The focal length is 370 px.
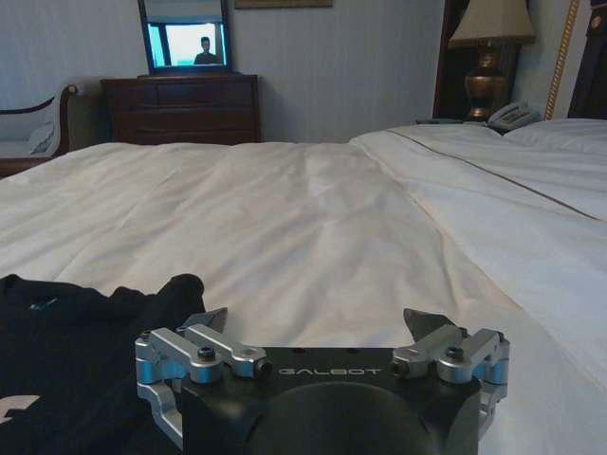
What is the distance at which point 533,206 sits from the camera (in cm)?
53.4

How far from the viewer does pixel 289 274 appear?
20.98 inches

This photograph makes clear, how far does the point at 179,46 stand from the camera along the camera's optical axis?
3.04 meters

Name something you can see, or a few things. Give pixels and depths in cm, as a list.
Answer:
- shirt (77,350): 37.8 cm

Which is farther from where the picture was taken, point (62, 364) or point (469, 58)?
point (469, 58)

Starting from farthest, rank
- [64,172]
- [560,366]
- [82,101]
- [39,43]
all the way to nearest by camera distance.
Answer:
[39,43]
[82,101]
[64,172]
[560,366]

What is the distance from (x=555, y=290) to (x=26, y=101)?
398.8 centimetres

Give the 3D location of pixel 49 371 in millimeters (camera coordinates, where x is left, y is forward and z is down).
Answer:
(239, 354, 135)

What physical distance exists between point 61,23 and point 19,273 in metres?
3.34

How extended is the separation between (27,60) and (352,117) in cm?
277.1

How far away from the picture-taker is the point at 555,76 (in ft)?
6.01

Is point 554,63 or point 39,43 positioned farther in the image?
point 39,43

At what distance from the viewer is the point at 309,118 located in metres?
3.33

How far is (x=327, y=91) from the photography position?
3.26m

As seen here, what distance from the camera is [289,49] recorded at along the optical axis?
3.12 meters

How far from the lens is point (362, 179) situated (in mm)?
885

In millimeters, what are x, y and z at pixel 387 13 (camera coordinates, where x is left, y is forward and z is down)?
(-726, 3040, -1788)

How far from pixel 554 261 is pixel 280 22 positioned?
3.16 meters
